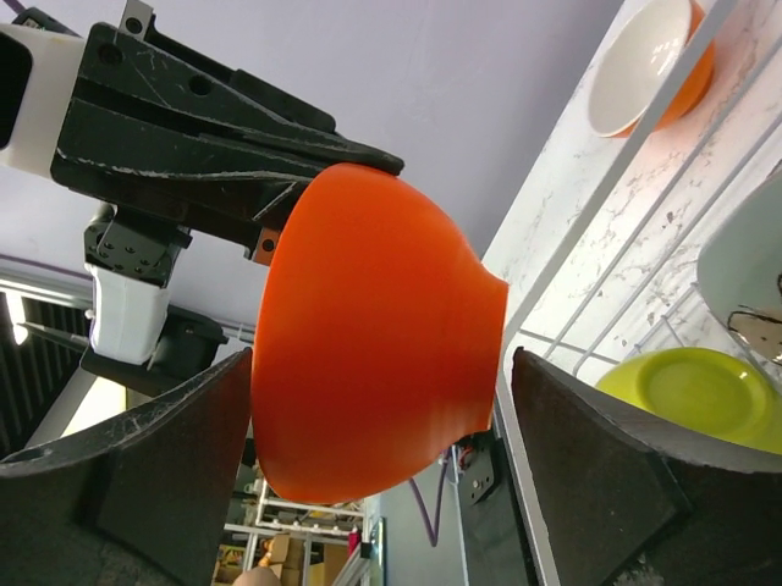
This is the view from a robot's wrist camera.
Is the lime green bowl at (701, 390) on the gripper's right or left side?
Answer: right
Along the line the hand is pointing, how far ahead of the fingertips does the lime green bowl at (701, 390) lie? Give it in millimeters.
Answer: 22 millimeters
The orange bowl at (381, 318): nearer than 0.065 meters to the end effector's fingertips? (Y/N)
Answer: Y
